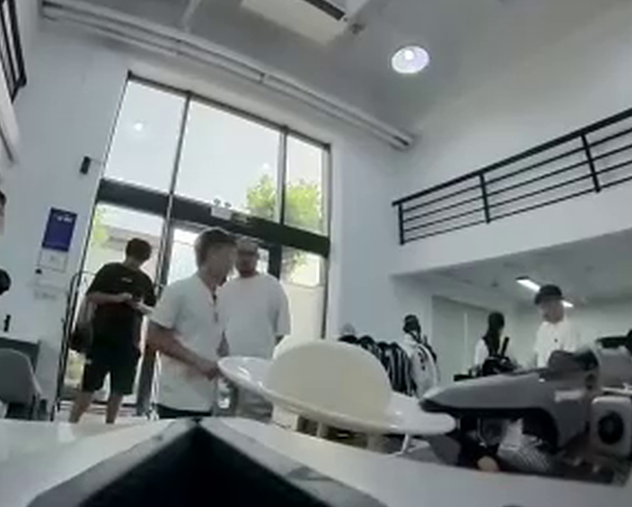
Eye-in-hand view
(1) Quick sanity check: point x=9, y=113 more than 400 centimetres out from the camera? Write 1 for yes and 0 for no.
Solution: 0
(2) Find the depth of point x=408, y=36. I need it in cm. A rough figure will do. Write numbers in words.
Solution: four hundred ninety-nine centimetres
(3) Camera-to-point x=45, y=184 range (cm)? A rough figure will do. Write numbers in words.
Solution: two hundred sixty-nine centimetres
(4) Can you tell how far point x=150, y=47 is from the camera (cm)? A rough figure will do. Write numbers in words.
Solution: three hundred fifty-eight centimetres
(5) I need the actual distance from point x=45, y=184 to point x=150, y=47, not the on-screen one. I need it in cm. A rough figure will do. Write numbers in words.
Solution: two hundred thirty-two centimetres
